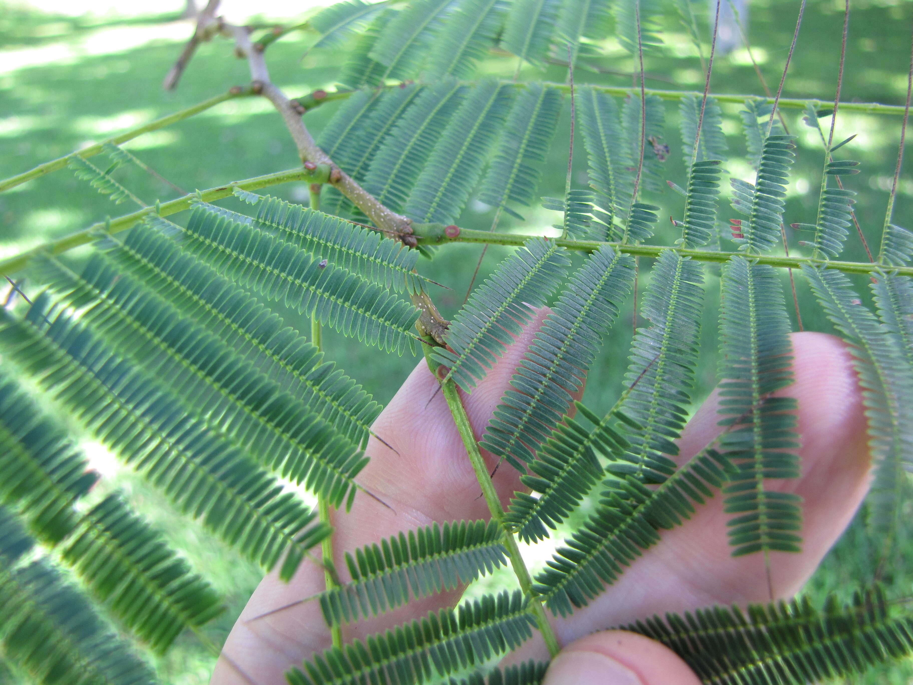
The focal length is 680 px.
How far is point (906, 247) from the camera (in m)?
0.09
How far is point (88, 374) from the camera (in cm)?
7.0
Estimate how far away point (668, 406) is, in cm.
8.1
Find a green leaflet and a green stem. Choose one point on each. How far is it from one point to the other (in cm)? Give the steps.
Green leaflet: at (211, 379), depth ≈ 7.4 cm
Green stem: at (321, 501), depth ≈ 8.7 cm
Gap across the image ≈ 1.9 cm
Depth gap = 8.7 - 7.4 = 1.3 cm
Distance = √(gap across the image² + depth gap²) = √(1.9² + 1.3²) = 2.3 cm
